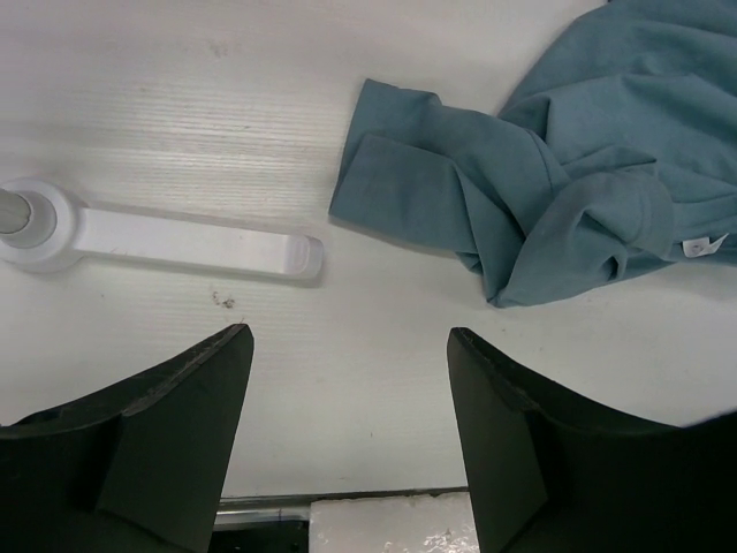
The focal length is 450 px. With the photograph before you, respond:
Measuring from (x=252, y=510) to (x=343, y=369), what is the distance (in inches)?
4.72

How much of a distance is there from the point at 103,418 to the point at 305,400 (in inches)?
10.45

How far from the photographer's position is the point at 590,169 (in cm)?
31.0

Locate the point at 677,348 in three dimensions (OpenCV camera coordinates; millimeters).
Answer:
(269, 56, 382)

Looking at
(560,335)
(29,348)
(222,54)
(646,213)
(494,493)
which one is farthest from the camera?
(560,335)

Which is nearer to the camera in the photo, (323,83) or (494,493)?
(494,493)

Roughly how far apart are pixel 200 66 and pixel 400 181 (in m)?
0.169

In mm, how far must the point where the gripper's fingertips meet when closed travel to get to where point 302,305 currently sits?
186

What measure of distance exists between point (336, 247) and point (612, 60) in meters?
0.261

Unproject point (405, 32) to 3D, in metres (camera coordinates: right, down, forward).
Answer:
(0.033, -0.198, 0.354)

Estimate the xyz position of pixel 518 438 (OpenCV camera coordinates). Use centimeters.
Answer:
(2.8, 2.8, 8.1)

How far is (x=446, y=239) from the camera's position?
32.8cm

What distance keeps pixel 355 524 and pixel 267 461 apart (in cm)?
8.0

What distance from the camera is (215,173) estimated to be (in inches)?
12.80

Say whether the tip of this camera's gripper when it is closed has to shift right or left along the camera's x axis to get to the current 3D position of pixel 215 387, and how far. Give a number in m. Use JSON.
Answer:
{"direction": "left", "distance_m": 0.033}

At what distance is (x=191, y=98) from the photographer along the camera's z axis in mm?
325

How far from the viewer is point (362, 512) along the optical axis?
0.330 meters

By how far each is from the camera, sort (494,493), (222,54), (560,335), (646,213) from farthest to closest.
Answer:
(560,335), (222,54), (646,213), (494,493)

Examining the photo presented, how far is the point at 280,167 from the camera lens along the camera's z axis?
333mm

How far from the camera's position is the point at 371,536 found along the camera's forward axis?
330mm

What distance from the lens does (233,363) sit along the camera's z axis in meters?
0.131

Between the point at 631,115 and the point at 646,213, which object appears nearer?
the point at 646,213

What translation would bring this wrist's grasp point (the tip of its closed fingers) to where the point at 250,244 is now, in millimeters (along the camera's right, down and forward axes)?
(-72, -43, 158)

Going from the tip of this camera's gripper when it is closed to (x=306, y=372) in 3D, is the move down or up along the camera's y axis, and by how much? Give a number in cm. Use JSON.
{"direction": "down", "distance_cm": 4.8}

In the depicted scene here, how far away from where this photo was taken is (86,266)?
0.308m

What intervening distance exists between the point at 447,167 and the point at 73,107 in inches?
10.40

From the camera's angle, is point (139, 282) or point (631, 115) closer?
point (139, 282)
